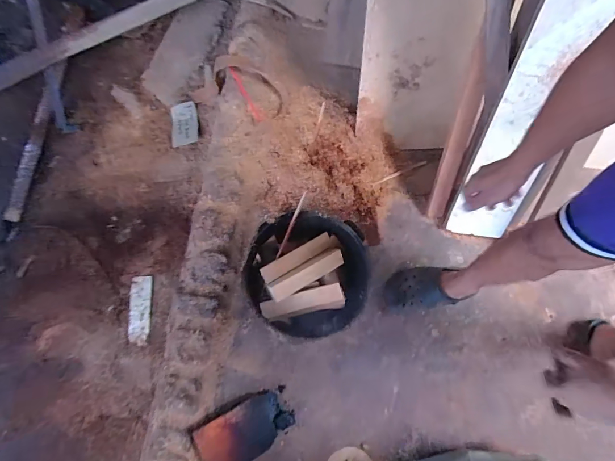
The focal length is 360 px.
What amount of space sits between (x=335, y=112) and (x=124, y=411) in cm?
110.3

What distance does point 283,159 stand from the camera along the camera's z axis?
0.985 m

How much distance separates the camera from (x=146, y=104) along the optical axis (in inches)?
51.54

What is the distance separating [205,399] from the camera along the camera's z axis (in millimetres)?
858

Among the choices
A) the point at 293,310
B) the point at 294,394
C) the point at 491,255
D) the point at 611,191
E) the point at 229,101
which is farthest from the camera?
the point at 229,101

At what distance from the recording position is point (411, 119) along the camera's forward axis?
1.039 meters

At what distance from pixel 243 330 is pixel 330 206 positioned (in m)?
0.391

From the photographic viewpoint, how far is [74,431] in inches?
43.63

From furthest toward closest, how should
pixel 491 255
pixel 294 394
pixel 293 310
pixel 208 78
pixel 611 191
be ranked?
pixel 208 78, pixel 294 394, pixel 293 310, pixel 491 255, pixel 611 191

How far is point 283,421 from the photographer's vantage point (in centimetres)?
85.7

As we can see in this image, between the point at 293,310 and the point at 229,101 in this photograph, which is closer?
the point at 293,310

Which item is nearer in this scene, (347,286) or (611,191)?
(611,191)

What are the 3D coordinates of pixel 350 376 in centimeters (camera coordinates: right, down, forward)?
(10.5, 36.1, 89.8)

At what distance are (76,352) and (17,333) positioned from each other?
0.211 metres

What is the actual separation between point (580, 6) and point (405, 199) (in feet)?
1.767

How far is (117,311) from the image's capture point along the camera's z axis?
3.867 ft

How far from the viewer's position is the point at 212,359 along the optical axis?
0.866m

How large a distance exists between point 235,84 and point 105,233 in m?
0.662

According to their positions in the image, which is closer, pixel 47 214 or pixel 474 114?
pixel 474 114

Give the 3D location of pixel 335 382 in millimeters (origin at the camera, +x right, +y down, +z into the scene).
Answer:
(68, 374, 892)

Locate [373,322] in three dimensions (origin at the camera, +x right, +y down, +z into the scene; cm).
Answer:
(17.0, 23.5, 92.8)

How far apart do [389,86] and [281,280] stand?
0.602 meters

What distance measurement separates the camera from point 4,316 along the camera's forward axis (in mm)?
1189
